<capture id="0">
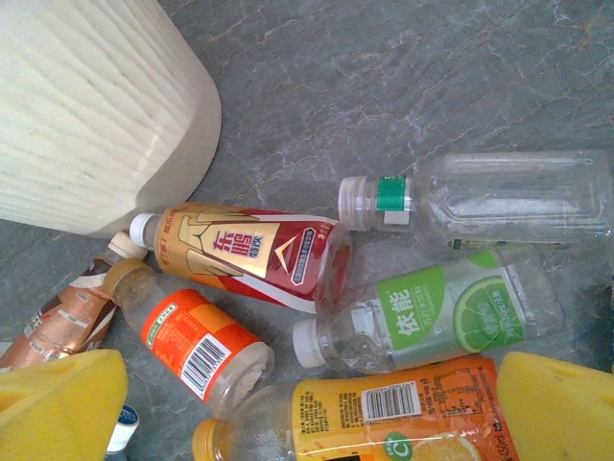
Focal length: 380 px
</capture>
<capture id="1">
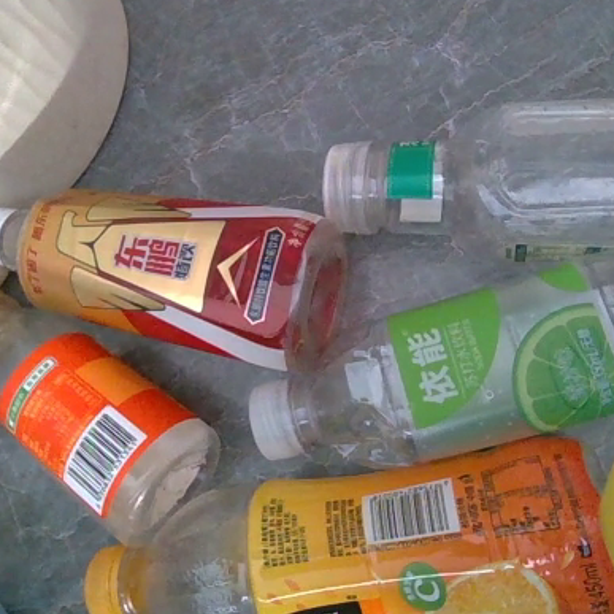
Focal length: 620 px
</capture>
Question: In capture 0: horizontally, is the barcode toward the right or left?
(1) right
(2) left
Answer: 2

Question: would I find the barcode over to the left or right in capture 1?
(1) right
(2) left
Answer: 1

